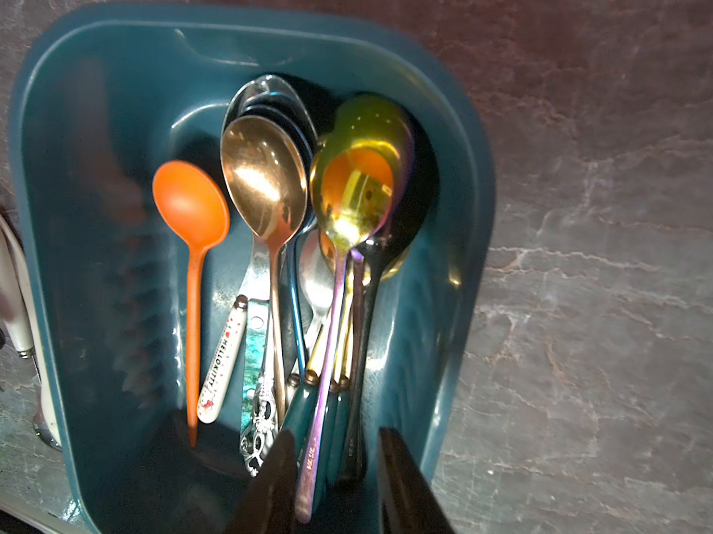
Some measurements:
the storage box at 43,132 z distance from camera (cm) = 10.8
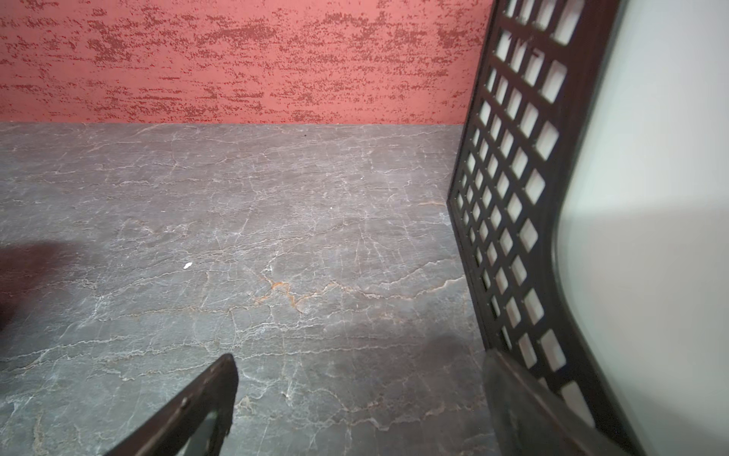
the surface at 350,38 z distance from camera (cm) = 35.5
